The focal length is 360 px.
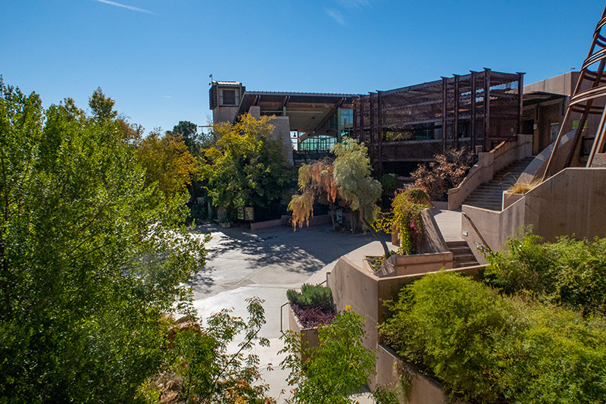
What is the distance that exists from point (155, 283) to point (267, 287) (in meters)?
10.0

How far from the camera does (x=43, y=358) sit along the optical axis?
354cm

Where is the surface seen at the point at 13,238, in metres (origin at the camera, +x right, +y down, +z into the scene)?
(-3.16, 0.40, 3.92)

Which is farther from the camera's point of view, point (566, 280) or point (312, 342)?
point (312, 342)

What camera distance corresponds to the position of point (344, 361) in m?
5.04

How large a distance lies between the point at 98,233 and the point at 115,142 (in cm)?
351

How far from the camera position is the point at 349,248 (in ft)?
64.8

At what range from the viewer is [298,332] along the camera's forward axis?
9.77 m

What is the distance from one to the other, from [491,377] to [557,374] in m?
0.93

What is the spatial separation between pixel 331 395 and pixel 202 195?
3307 centimetres

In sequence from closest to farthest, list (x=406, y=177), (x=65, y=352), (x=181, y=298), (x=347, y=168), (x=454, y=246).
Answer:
(x=65, y=352)
(x=181, y=298)
(x=454, y=246)
(x=347, y=168)
(x=406, y=177)

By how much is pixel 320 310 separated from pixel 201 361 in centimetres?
627

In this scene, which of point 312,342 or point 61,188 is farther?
point 312,342

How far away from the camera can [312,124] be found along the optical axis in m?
43.1

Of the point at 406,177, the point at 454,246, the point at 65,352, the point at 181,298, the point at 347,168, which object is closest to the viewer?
the point at 65,352

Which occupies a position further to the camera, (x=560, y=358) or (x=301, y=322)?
(x=301, y=322)

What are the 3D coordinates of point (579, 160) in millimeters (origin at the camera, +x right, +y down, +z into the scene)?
(10392, -1568, 13523)

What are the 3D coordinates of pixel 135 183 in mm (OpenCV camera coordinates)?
(-2666, -302, 5734)

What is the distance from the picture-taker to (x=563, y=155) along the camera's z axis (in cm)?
1386

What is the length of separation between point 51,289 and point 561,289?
724cm

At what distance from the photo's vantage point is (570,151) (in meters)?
12.4

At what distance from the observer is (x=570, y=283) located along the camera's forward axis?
5.79 meters

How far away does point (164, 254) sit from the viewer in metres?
6.24
